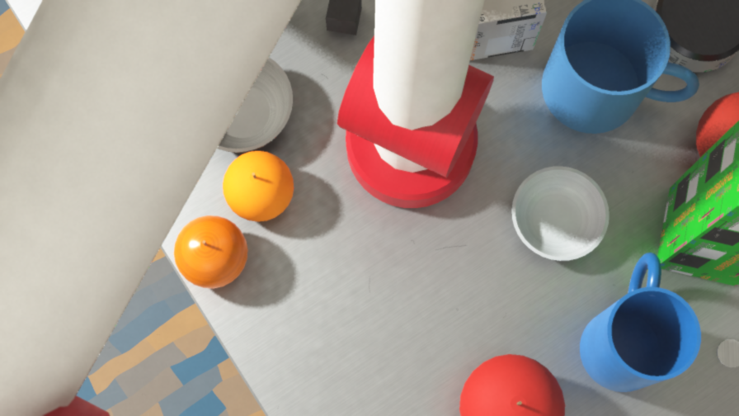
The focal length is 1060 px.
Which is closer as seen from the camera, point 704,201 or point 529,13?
point 704,201

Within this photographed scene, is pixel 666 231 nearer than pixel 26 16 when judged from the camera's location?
Yes

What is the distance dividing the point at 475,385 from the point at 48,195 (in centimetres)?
57.5

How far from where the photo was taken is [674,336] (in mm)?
847

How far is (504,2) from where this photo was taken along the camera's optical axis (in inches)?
34.88

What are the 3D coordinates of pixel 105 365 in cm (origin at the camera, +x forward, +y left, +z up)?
(175.8, 43.9, -26.1)

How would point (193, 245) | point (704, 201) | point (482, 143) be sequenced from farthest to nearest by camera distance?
point (482, 143) → point (193, 245) → point (704, 201)

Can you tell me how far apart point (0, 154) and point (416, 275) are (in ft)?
2.073

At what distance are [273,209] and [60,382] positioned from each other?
1.854ft

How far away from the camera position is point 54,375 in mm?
318

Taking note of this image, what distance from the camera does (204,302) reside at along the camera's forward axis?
2.972 feet

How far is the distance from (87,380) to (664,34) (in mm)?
1214

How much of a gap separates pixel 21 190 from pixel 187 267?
572mm

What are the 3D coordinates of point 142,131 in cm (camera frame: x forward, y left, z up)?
(29.8, 6.4, 2.2)

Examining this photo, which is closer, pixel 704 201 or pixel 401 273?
pixel 704 201

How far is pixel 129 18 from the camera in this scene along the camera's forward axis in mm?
291

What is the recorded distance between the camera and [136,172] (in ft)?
0.993

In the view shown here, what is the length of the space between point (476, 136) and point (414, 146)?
125 mm

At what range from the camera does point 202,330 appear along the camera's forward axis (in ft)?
5.812

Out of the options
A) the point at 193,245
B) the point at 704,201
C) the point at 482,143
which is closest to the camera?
the point at 704,201

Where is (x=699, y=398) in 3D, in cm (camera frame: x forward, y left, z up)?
(88.4, -27.6, -15.9)

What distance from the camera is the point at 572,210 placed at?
36.25 inches

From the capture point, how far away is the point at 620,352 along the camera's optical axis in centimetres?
89.0
